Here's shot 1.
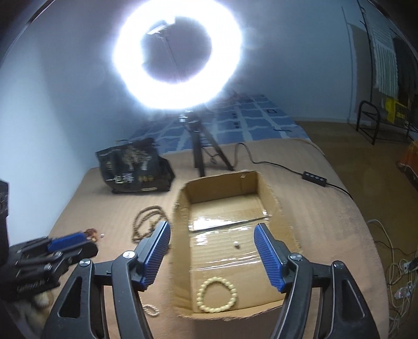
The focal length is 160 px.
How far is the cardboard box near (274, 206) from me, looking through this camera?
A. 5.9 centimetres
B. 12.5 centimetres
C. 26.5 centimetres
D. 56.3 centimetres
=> C
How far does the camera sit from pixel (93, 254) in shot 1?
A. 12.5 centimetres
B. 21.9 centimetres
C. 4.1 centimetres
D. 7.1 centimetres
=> A
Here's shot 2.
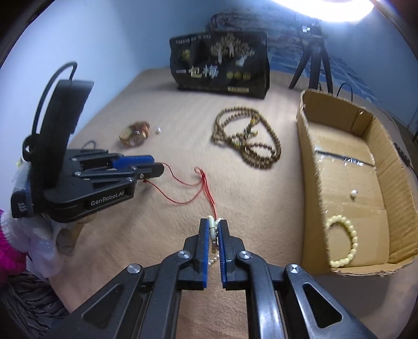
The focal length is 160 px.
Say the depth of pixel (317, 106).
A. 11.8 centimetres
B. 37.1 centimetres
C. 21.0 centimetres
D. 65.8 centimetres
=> C
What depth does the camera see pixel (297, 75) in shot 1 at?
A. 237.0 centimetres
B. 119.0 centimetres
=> B
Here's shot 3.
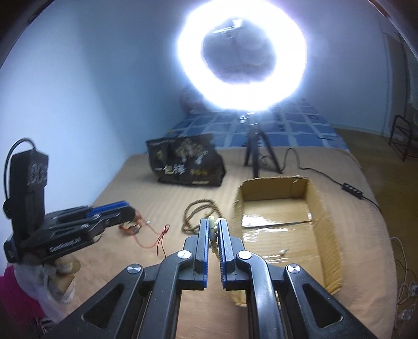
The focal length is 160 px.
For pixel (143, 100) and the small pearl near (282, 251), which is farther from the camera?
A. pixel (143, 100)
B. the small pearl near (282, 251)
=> A
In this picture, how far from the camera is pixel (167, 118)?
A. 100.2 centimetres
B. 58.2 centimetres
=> A
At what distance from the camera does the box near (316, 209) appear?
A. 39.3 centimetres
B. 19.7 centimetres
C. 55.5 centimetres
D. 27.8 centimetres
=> D
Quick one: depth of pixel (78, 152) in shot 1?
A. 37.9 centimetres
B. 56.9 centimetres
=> B
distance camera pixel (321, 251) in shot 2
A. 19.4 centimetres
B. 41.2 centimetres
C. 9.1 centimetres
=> C
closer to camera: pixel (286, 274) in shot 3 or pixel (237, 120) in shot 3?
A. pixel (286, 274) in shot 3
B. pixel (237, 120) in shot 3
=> A
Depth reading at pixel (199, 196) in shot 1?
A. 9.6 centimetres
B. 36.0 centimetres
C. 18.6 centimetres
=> B
